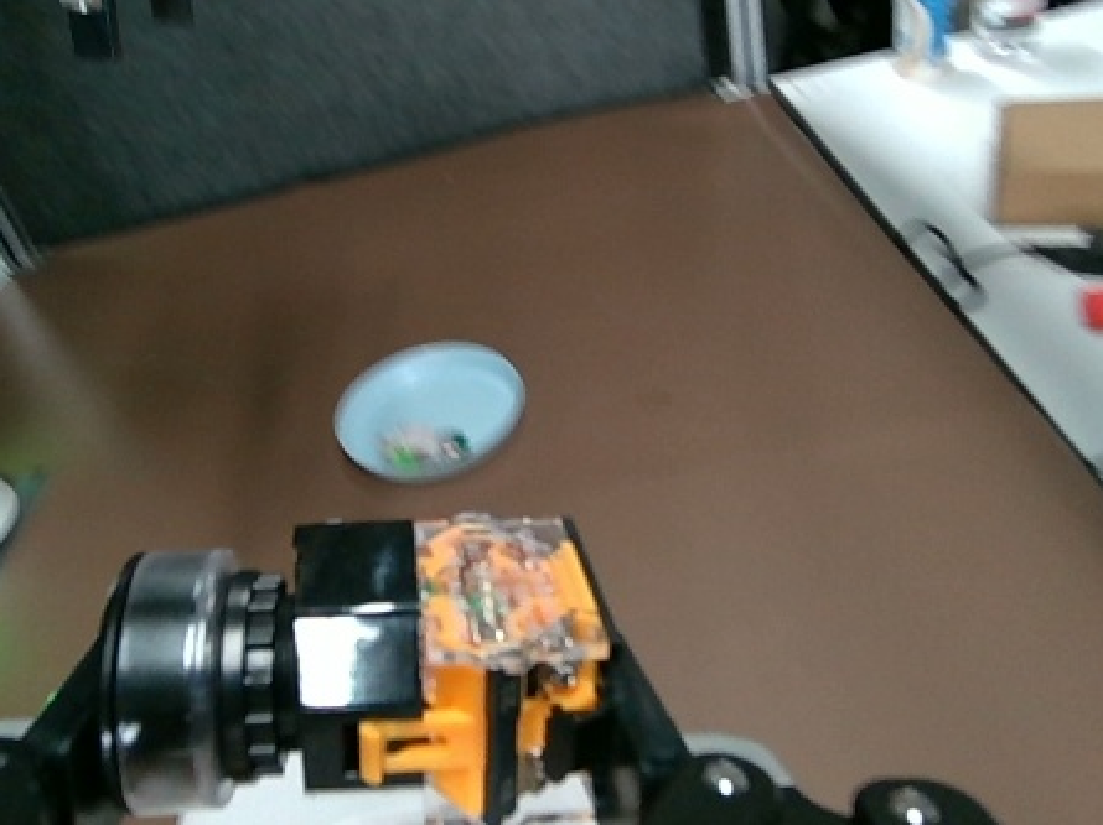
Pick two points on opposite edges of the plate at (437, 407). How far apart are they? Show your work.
Real size ≈ 18.3 cm
Edges: (347, 453), (516, 369)
Size in the image = sqrt((516 - 347)^2 + (453 - 369)^2) = 189 px
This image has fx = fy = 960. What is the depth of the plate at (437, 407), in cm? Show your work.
Depth = focal length * real size / size in the image = 960 * 18.3 / 189 = 93.0 cm
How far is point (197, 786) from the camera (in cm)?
12.3
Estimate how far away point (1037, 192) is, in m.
0.945
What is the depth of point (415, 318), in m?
1.109
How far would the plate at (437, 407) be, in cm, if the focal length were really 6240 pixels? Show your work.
Depth = focal length * real size / size in the image = 6240 * 18.3 / 189 = 604.2 cm
